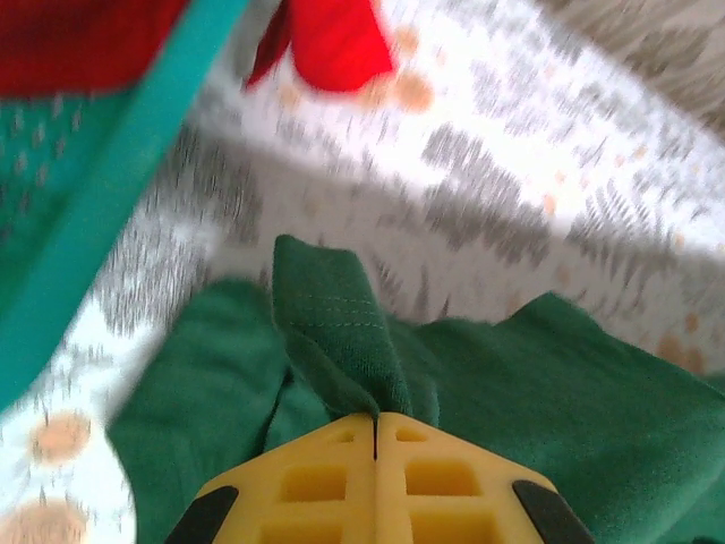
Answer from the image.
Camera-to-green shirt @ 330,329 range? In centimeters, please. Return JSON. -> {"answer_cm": 9.5}
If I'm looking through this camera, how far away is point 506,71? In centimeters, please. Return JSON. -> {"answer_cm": 35.1}
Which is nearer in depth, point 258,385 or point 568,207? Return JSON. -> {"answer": "point 258,385"}
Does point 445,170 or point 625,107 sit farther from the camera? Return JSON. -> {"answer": "point 625,107"}
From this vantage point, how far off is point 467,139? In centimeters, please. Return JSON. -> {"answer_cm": 32.0}
